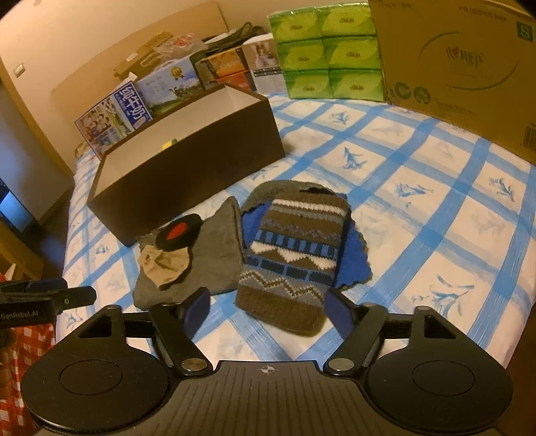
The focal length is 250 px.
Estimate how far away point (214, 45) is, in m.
1.135
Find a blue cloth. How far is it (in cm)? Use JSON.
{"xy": [354, 270], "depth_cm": 25.1}
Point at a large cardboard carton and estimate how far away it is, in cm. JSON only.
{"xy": [440, 67], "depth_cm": 30.3}
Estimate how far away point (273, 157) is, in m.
0.431
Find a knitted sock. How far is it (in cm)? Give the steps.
Location: (289, 270)
Edges: (275, 325), (309, 192)
Apparent size = √((309 - 275)² + (325 - 192)²) = 137 px
True size ≈ 14.6 cm
Depth = focal length · true size / apparent size = 250 · 14.6 / 137 = 26.6 cm
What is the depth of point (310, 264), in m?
0.249
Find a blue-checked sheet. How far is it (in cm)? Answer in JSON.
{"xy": [444, 205], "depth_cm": 27.2}
